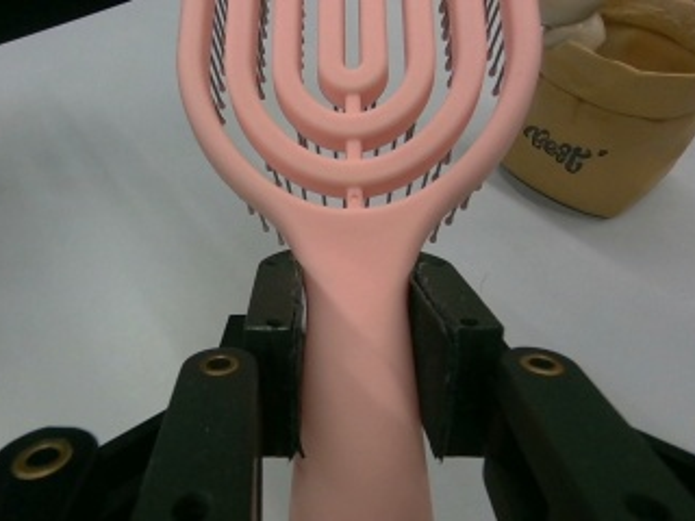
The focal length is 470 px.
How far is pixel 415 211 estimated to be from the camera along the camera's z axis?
0.263ft

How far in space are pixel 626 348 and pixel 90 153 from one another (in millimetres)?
313

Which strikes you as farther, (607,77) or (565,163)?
(565,163)

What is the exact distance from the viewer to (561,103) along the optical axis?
0.701ft

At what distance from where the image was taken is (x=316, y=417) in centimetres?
7.4

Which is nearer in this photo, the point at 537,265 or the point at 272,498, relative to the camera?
the point at 272,498

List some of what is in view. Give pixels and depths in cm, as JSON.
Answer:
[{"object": "brush handle", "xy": [361, 359], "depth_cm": 7.4}]

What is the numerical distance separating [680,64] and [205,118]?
237 mm

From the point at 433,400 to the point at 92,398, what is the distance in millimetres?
170

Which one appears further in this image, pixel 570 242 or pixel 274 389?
pixel 570 242

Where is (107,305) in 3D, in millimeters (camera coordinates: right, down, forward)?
(-115, 21, 218)

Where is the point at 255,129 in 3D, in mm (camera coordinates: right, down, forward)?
(-16, -22, 78)

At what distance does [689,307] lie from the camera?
0.688 ft

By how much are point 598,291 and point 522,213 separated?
0.053 metres

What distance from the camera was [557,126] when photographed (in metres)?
0.220

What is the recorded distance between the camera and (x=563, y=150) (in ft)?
0.734

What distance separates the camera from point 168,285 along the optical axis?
0.224 meters

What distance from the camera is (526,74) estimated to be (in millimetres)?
82
